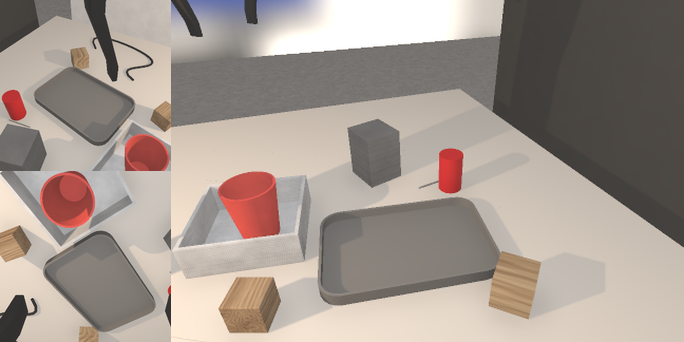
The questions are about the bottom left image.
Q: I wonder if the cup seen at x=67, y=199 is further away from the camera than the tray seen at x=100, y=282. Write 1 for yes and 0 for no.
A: 0
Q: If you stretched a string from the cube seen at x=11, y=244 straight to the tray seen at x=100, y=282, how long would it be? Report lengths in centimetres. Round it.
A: 20 cm
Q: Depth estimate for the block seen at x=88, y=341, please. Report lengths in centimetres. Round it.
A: 50 cm
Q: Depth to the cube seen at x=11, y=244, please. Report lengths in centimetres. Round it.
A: 38 cm
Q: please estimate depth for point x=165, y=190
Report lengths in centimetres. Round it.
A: 36 cm
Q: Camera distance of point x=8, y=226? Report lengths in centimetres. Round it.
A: 41 cm
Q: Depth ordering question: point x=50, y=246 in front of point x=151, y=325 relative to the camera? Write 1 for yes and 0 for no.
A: 1
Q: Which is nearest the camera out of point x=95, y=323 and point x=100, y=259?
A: point x=100, y=259
